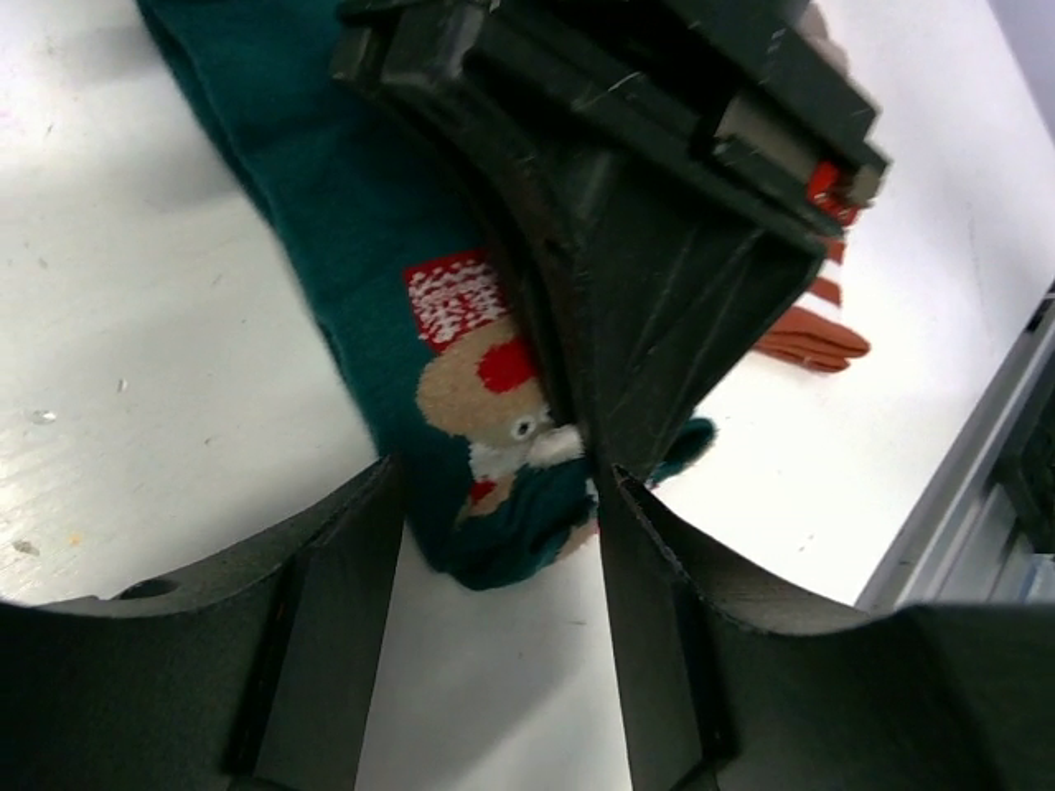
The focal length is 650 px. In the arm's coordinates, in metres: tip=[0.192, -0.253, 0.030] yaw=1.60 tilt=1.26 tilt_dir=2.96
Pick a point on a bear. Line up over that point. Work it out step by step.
Bear: at (470, 396)
Going straight down, the gripper lands at: (472, 484)
Error right in the picture ≈ -0.004 m
Error up in the picture ≈ 0.021 m
Picture right, in the arm's axes = (cos(yaw), sin(yaw)) = (cos(1.60), sin(1.60)) = (-0.029, 1.000)
Picture up, in the arm's axes = (-sin(yaw), cos(yaw)) = (-1.000, -0.029)
Move = error right × picture right + error up × picture up = -0.004 × (-0.029, 1.000) + 0.021 × (-1.000, -0.029) = (-0.021, -0.005) m
Target = tip + move = (0.192, -0.253) + (-0.021, -0.005) = (0.171, -0.258) m
Distance to move = √((-0.021)² + (-0.005)²) = 0.022 m
Lined up before moving (within 0.02 m)? 0.022 ≥ 0.02, so no
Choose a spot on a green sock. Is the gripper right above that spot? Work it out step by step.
Green sock: at (314, 198)
Going straight down, the gripper lands at: (472, 484)
Error right in the picture ≈ -0.048 m
Error up in the picture ≈ 0.061 m
Picture right, in the arm's axes = (cos(yaw), sin(yaw)) = (cos(1.60), sin(1.60)) = (-0.029, 1.000)
Picture up, in the arm's axes = (-sin(yaw), cos(yaw)) = (-1.000, -0.029)
Move = error right × picture right + error up × picture up = -0.048 × (-0.029, 1.000) + 0.061 × (-1.000, -0.029) = (-0.060, -0.050) m
Target = tip + move = (0.192, -0.253) + (-0.060, -0.050) = (0.132, -0.303) m
Distance to move = √((-0.060)² + (-0.050)²) = 0.078 m
Lined up (within 0.02 m)? 0.078 ≥ 0.02, so no
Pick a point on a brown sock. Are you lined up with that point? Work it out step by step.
Brown sock: at (811, 338)
Going straight down, the gripper lands at: (472, 484)
Error right in the picture ≈ 0.137 m
Error up in the picture ≈ 0.070 m
Picture right, in the arm's axes = (cos(yaw), sin(yaw)) = (cos(1.60), sin(1.60)) = (-0.029, 1.000)
Picture up, in the arm's axes = (-sin(yaw), cos(yaw)) = (-1.000, -0.029)
Move = error right × picture right + error up × picture up = 0.137 × (-0.029, 1.000) + 0.070 × (-1.000, -0.029) = (-0.074, 0.135) m
Target = tip + move = (0.192, -0.253) + (-0.074, 0.135) = (0.118, -0.118) m
Distance to move = √((-0.074)² + 0.135²) = 0.154 m
Lined up (within 0.02 m)? 0.154 ≥ 0.02, so no
